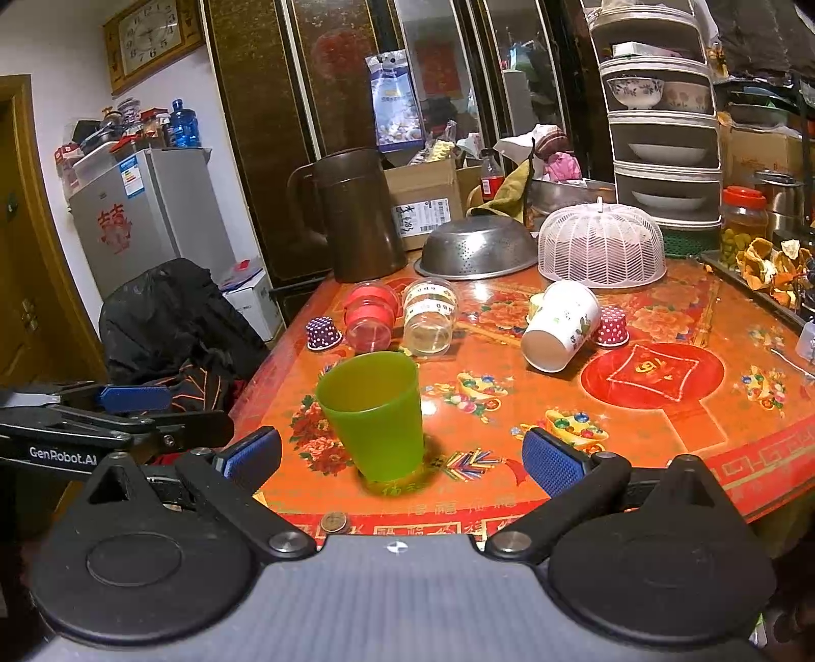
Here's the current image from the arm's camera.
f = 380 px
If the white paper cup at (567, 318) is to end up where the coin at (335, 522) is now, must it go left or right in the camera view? left
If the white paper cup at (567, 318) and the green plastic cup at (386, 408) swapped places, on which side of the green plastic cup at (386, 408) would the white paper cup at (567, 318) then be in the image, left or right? left
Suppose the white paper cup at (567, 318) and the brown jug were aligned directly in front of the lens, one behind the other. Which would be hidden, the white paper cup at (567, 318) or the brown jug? the brown jug
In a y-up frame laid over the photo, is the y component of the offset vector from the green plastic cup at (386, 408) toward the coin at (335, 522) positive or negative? negative
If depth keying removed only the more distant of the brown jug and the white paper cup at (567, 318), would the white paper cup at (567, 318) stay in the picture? yes
